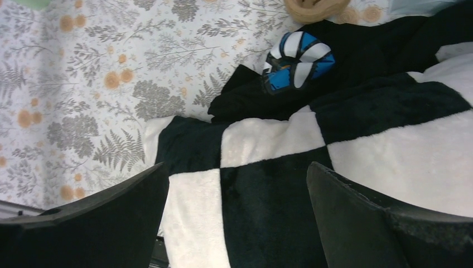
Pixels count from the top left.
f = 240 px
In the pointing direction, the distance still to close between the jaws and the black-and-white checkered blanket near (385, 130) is 0.092m.
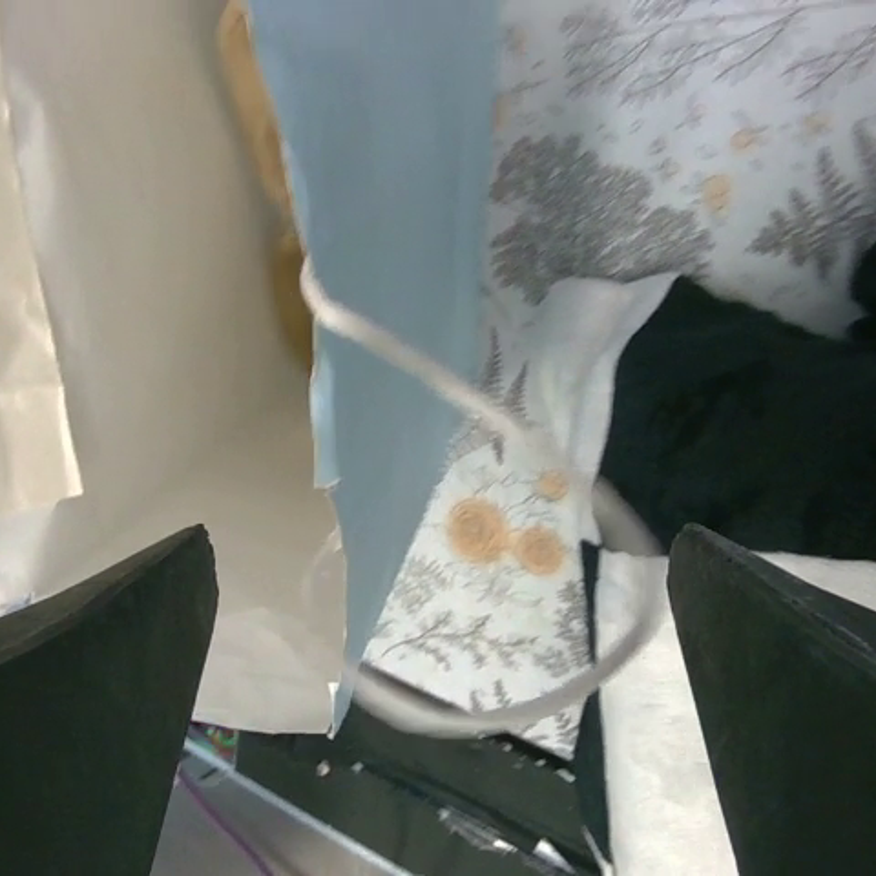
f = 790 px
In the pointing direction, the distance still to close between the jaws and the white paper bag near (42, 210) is 0.123m.
